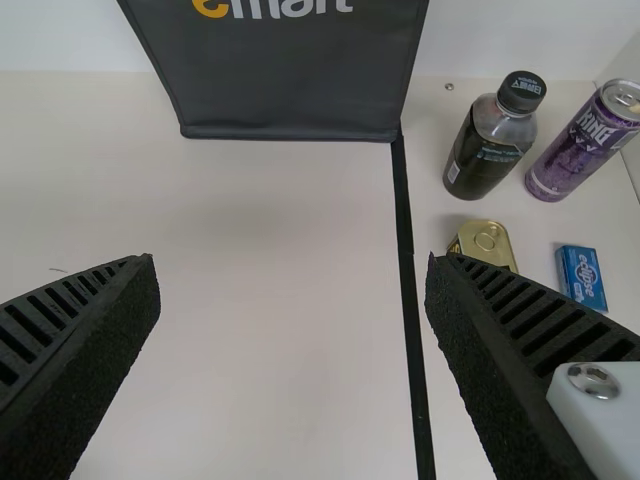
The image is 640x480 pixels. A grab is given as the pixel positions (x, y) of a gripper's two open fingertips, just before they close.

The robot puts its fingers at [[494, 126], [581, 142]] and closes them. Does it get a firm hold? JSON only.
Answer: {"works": false, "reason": "slips"}

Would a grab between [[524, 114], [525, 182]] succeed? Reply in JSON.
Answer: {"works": false, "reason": "finger_hits_object"}

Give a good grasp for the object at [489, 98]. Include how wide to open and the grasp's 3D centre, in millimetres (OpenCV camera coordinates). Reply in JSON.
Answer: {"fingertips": [[475, 96], [541, 129]], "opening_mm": 73, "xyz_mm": [189, -128, 395]}

